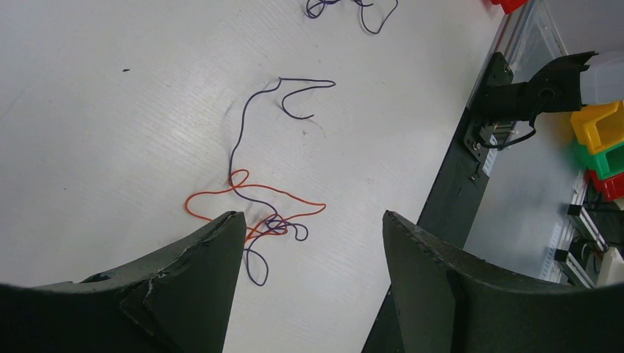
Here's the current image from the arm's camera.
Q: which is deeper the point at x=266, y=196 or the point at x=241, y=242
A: the point at x=266, y=196
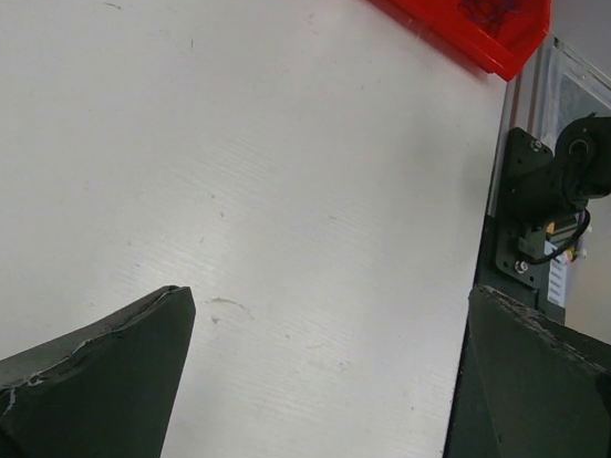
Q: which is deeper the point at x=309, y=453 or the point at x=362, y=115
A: the point at x=362, y=115
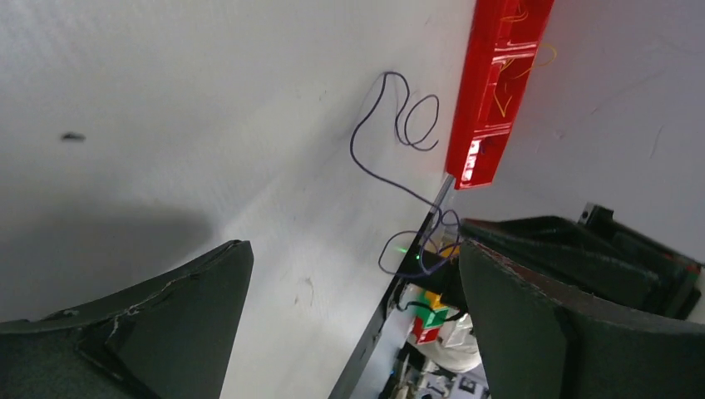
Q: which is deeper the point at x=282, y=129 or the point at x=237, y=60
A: the point at x=282, y=129
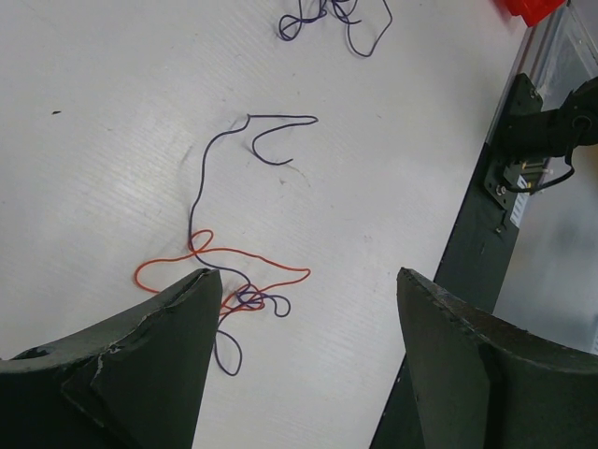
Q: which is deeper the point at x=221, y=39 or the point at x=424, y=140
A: the point at x=424, y=140
